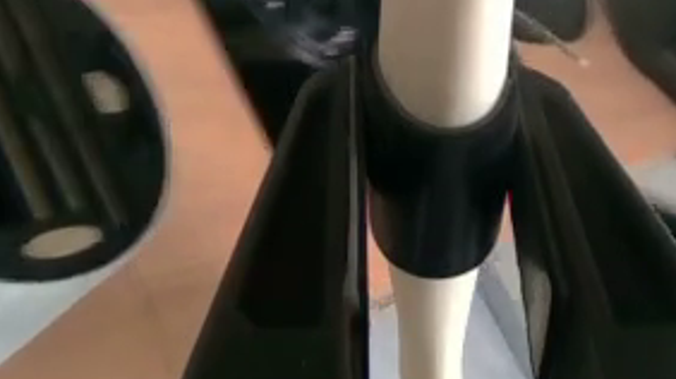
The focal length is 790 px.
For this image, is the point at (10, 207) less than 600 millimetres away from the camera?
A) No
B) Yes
B
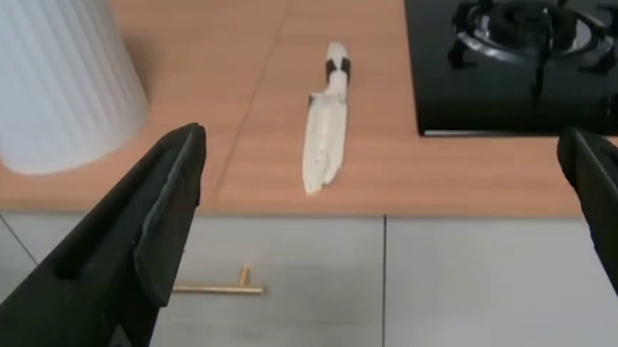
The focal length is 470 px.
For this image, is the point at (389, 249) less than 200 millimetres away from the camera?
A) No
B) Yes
A
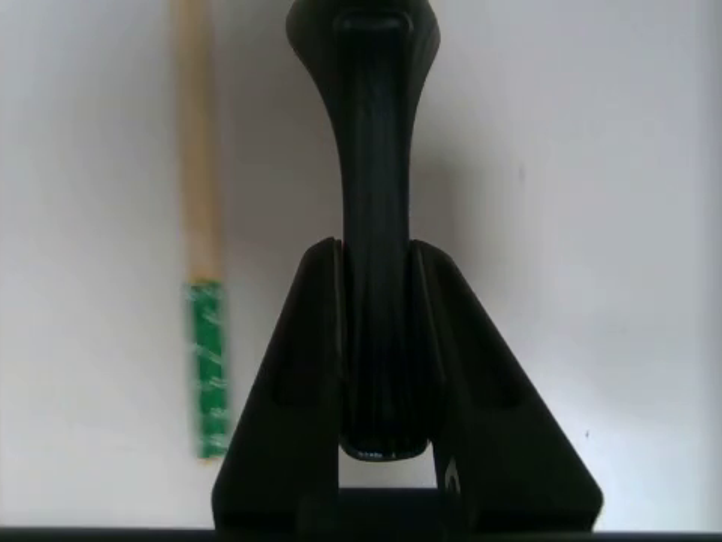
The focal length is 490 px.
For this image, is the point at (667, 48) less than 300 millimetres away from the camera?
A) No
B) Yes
B
